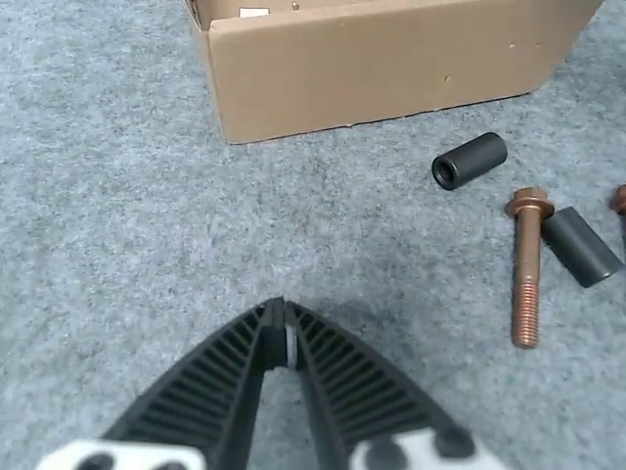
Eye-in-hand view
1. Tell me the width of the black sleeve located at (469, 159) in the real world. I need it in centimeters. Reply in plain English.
Approximately 1.6 cm.
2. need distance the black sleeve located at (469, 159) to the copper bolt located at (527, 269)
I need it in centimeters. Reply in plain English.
About 5.4 cm, straight-line.
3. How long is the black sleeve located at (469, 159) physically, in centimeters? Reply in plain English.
Maybe 3.6 cm.
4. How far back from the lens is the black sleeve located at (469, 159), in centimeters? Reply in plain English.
Looks like 20.1 cm.
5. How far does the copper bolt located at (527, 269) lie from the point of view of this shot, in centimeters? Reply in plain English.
I'd say 18.3 cm.
